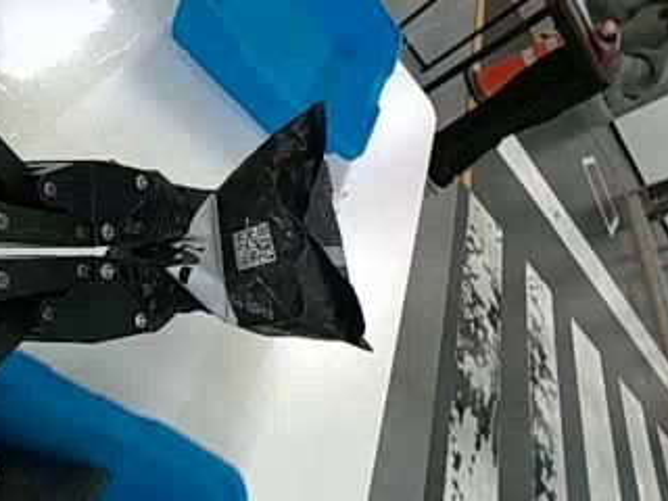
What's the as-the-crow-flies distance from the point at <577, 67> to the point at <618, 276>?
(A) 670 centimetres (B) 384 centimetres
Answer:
(B)
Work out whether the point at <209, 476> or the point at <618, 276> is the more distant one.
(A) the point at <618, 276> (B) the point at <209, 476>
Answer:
(A)
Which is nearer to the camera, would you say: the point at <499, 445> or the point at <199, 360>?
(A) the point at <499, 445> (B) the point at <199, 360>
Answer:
(B)
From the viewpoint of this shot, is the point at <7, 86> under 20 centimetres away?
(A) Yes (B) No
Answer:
(B)
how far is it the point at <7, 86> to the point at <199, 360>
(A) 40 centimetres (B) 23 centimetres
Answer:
(B)
